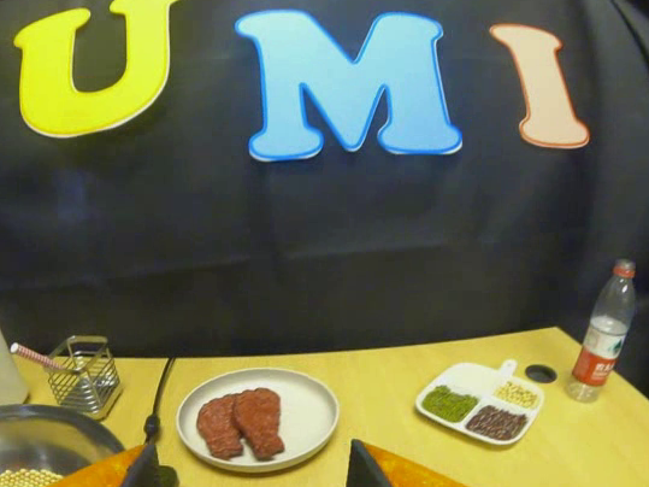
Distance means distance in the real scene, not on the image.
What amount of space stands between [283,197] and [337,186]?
0.091m

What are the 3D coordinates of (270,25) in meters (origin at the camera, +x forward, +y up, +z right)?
(0.561, 0.422, -0.069)

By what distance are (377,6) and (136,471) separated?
2.523 feet

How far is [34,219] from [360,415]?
65.9cm

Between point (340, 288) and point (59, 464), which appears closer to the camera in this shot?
point (59, 464)

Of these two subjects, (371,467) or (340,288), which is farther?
(340,288)

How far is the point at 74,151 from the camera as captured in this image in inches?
21.82

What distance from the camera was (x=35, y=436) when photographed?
250 mm

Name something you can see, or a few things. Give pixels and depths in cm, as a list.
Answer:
- plate (305, 414): 46.3 cm

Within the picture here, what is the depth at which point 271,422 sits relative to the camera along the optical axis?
1.400 ft

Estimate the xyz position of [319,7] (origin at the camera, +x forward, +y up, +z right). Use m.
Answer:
(0.567, 0.471, 0.016)

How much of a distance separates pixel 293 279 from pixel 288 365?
0.166 m

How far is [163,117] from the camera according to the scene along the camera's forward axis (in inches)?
22.54

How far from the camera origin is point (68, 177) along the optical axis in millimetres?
562

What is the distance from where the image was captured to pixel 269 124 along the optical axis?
0.597 m

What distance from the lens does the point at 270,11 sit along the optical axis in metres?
0.556

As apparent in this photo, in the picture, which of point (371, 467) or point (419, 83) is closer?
point (371, 467)

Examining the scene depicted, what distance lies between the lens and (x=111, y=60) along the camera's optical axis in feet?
1.725
